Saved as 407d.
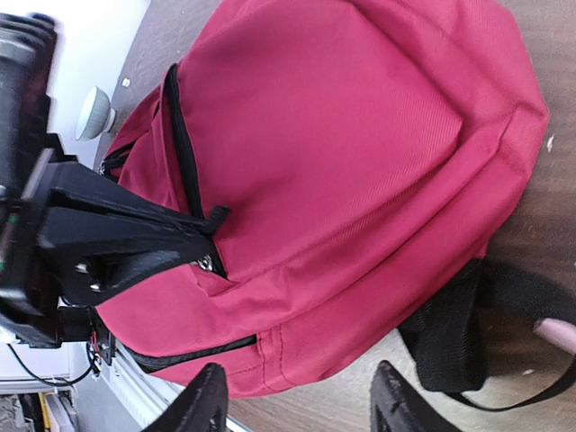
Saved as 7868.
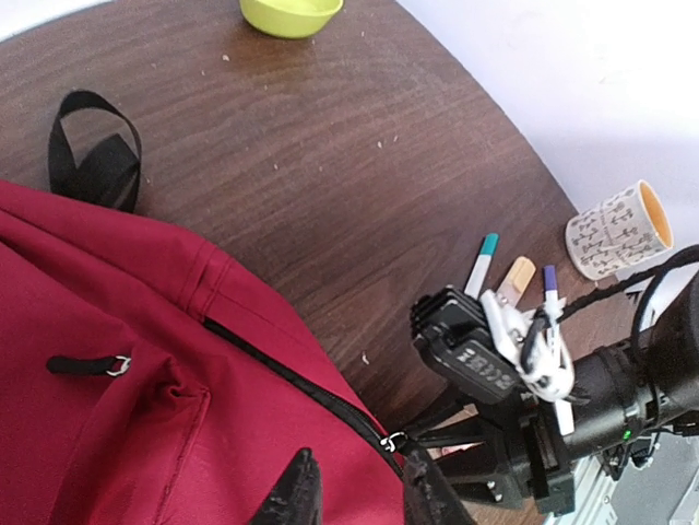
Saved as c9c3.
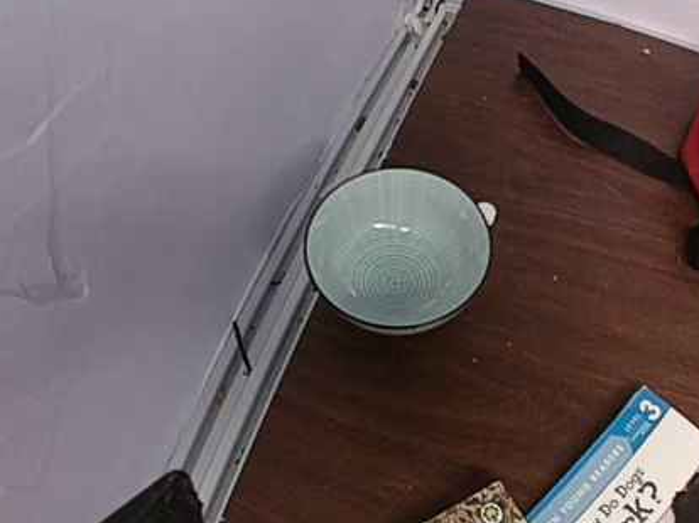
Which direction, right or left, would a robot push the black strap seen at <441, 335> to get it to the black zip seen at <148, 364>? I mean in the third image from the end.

left

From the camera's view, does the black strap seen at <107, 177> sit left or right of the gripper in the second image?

left

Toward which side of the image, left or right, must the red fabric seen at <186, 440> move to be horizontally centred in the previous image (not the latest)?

right

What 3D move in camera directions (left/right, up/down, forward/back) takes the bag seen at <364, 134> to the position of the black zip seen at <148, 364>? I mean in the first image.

0.150 m to the left, then 0.159 m down, then 0.055 m forward

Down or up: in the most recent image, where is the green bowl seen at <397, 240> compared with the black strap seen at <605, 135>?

down

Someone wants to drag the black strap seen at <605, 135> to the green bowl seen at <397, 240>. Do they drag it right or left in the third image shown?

left

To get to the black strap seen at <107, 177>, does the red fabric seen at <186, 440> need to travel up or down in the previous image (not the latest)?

up

